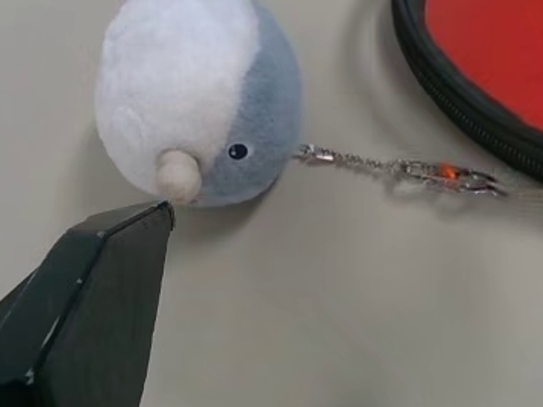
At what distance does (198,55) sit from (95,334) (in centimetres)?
10.6

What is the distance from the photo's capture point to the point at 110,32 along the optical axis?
176mm

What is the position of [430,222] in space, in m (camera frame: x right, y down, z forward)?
(0.046, 0.006, 0.174)

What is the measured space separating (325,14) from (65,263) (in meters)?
0.181

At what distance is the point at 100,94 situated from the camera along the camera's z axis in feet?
0.571

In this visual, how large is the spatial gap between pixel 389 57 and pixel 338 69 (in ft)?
0.061

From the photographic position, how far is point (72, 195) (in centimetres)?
22.1

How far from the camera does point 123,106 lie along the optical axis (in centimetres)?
16.7

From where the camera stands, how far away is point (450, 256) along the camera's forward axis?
0.543 feet

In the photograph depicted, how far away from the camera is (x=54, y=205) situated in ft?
0.728

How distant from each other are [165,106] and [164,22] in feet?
0.079

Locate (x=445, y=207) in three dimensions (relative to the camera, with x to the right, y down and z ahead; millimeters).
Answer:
(51, 1, 175)

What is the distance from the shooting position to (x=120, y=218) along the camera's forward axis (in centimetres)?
9.0

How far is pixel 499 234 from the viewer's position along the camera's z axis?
16.4 cm

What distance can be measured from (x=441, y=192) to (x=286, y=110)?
0.171 feet

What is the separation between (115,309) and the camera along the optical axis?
77 mm

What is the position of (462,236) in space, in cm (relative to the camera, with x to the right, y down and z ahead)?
(5.4, 0.9, 16.8)

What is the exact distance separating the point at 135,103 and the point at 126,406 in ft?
0.336
